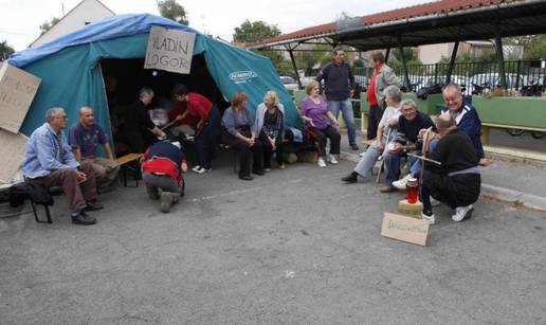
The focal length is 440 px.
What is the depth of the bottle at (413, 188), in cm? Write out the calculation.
Edge pixels: (412, 177), (412, 203)
Real size ≈ 27.5 cm
Size in the image = 203 - 177 = 26 px
Distance from the camera = focal length × real size / size in the image = 440 × 27.5 / 26 = 465.4 cm
